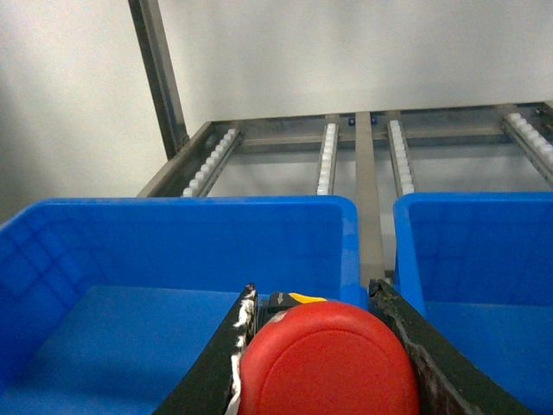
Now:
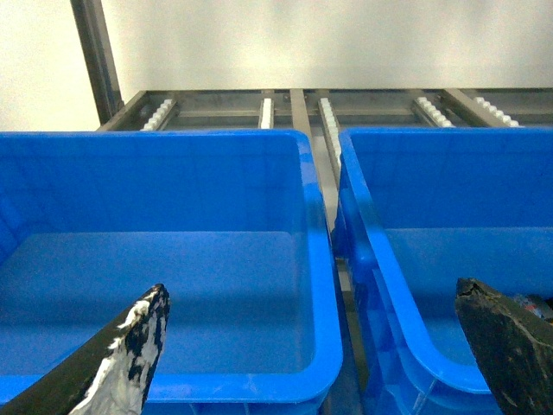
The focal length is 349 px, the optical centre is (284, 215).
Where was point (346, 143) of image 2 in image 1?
[401, 213]
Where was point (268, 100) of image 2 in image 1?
[332, 126]
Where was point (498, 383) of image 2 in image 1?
on the gripper
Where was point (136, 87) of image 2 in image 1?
[201, 118]
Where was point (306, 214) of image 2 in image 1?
hidden
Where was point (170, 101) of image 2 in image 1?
[234, 131]
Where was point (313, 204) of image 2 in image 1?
hidden
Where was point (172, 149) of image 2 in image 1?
[212, 216]
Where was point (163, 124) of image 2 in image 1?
[226, 155]
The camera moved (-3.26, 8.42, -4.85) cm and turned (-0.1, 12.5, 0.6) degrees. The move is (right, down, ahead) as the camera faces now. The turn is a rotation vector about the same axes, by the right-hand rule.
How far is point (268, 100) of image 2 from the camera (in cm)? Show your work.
Match in image 1: (332, 126)
Lens distortion: small
Corrected for the turn = (332, 126) rotated by (0.1, -12.5, -0.6) degrees = (255, 126)
Disparity in y = 126 - 100 = 26 px
Pixels from centre = 126 - 215 = -89 px
Depth = (focal length * move down - pixels from centre * move ahead) / disparity = (349 * 8.42 - (-89) * (-4.85)) / 26 = (2938.58 - 431.65) / 26 = 2506.93 / 26 = 96.4 cm
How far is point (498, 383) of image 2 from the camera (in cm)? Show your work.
Match in image 1: it moves with the camera, so can't triangulate
Estimated depth ≈ 8.4 cm
